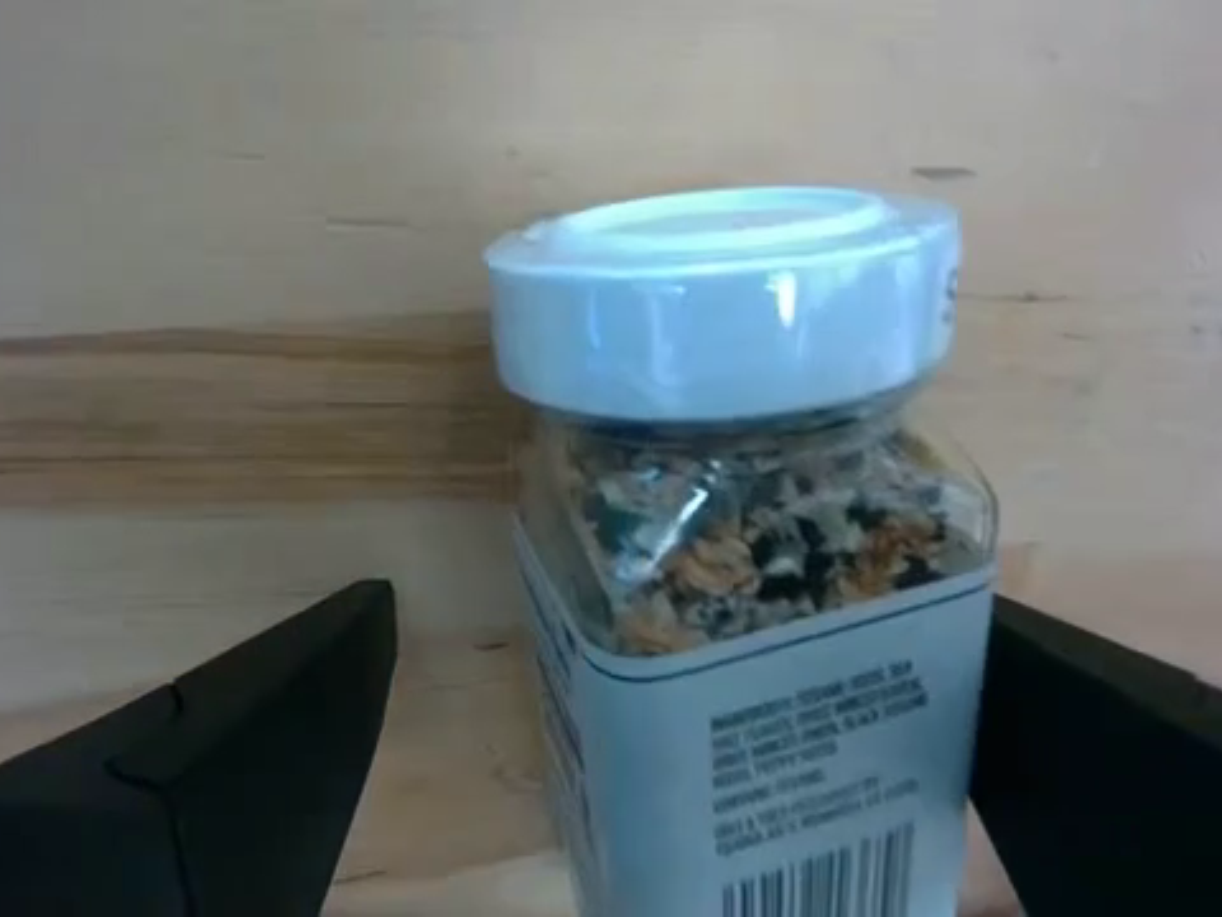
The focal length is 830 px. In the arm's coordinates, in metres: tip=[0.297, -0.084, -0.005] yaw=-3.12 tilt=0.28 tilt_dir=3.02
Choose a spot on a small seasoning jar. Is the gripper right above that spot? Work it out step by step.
Small seasoning jar: pixel (749, 548)
Where the gripper would land: (653, 610)
Offset right in the image ≈ -0.003 m
Offset up in the image ≈ 0.025 m
Image right, in the arm's axes = (cos(yaw), sin(yaw)) = (cos(-3.12), sin(-3.12)) = (-1.000, -0.022)
Image up, in the arm's axes = (-sin(yaw), cos(yaw)) = (0.022, -1.000)
Move = offset right · image right + offset up · image up = -0.003 · (-1.000, -0.022) + 0.025 · (0.022, -1.000) = (0.004, -0.025) m
Goal = tip + move = (0.297, -0.084) + (0.004, -0.025) = (0.301, -0.109) m
Distance to move = √(0.004² + (-0.025)²) = 0.025 m
Lined up (within 0.02 m)? 0.025 ≥ 0.02, so no
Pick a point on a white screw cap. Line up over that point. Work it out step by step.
White screw cap: pixel (724, 294)
Where the gripper would land: (653, 610)
Offset right in the image ≈ -0.008 m (as if seen from straight overhead; perspective puts the point's pixel right of the landing spot)
Offset up in the image ≈ 0.047 m
Image right, in the arm's axes = (cos(yaw), sin(yaw)) = (cos(-3.12), sin(-3.12)) = (-1.000, -0.022)
Image up, in the arm's axes = (-sin(yaw), cos(yaw)) = (0.022, -1.000)
Move = offset right · image right + offset up · image up = -0.008 · (-1.000, -0.022) + 0.047 · (0.022, -1.000) = (0.009, -0.047) m
Goal = tip + move = (0.297, -0.084) + (0.009, -0.047) = (0.306, -0.131) m
Distance to move = √(0.009² + (-0.047)²) = 0.048 m
Lined up to begin with (within 0.02 m)? 0.048 ≥ 0.02, so no
